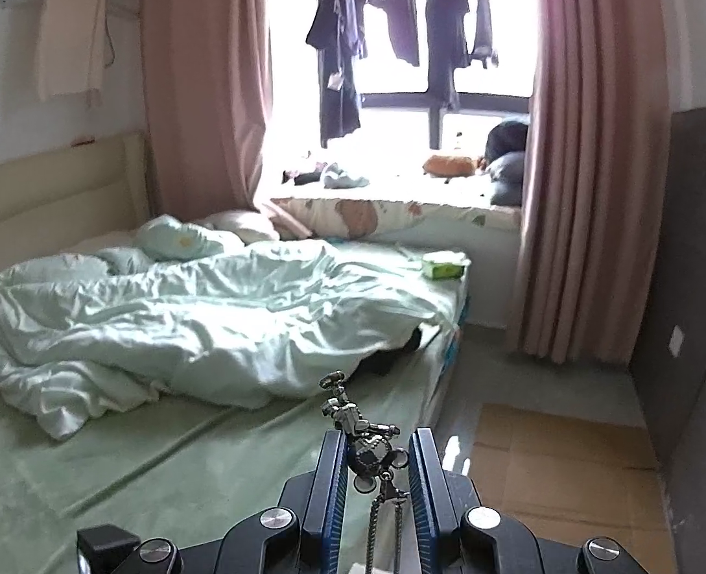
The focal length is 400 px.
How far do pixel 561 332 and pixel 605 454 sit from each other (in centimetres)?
57.6

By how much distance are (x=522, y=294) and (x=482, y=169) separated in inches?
38.98

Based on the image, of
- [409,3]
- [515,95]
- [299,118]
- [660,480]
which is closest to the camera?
[660,480]

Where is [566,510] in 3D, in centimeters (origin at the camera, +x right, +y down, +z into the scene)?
(61.8, 62.8, 89.6)

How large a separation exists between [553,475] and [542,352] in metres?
0.659

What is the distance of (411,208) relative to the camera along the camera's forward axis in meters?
1.762

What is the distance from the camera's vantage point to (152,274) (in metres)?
1.204

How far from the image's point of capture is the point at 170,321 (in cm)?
92.3

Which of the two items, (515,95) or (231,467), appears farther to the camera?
(515,95)

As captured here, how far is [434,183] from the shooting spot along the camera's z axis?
7.039ft

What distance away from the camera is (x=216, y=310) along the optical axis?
38.94 inches

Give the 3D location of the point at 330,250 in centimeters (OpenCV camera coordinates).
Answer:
(-7.6, -12.8, 137.3)

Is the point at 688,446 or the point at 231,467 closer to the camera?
the point at 231,467

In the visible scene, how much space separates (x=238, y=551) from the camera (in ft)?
0.206

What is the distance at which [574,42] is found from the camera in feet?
3.657

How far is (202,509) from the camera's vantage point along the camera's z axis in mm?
506

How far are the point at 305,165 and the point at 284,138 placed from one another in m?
0.231

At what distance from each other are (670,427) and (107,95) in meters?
3.194

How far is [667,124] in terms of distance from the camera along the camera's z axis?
44.27 inches

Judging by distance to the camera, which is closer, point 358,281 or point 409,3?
point 358,281

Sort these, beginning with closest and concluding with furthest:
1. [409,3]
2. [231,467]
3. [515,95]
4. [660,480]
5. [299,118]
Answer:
1. [231,467]
2. [660,480]
3. [409,3]
4. [515,95]
5. [299,118]

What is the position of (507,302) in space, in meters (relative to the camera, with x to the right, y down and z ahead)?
(0.702, 0.059, 1.723)

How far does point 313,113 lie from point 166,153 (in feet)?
3.566
